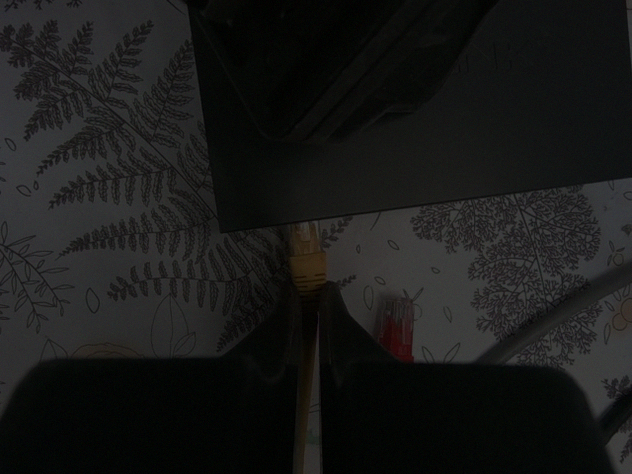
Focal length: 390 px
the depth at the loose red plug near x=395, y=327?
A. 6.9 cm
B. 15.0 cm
B. 15.0 cm
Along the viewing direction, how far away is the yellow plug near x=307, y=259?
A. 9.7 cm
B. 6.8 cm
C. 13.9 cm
C. 13.9 cm
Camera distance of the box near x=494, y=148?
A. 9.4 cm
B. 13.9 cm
B. 13.9 cm
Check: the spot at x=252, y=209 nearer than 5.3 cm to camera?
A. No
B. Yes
A. No
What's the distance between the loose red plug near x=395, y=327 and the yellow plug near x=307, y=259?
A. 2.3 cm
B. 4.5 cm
B. 4.5 cm
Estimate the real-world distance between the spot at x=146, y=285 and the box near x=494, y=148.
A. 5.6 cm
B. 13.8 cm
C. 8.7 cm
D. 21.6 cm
B. 13.8 cm
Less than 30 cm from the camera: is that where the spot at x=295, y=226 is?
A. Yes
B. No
A. Yes
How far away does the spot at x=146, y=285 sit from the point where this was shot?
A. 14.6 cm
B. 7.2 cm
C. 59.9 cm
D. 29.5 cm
A. 14.6 cm
